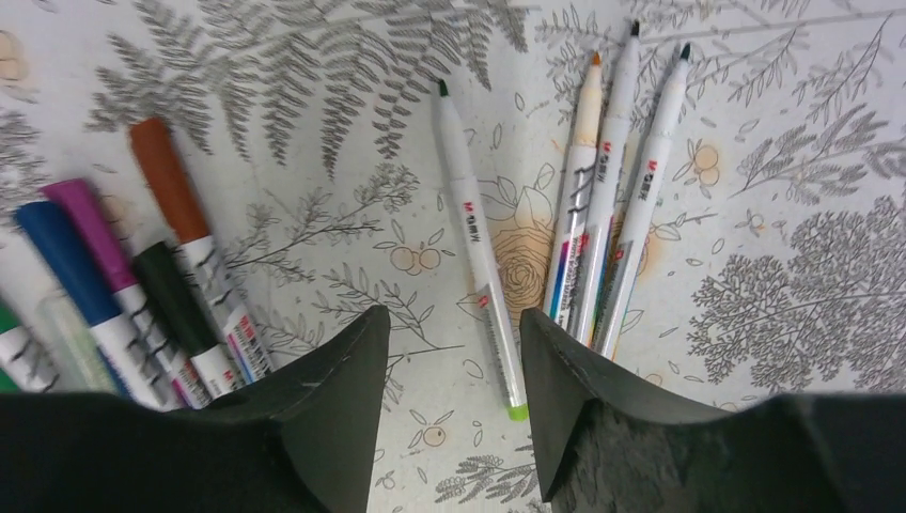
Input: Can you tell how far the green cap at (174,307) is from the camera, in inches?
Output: Approx. 6.3in
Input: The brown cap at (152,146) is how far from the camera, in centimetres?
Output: Approx. 15.1cm
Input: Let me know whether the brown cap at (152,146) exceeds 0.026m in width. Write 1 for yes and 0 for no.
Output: 0
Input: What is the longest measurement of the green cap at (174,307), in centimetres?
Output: Approx. 4.0cm
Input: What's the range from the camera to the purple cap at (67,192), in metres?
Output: Approx. 0.149m
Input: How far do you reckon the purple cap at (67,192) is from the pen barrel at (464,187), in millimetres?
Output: Approx. 133mm
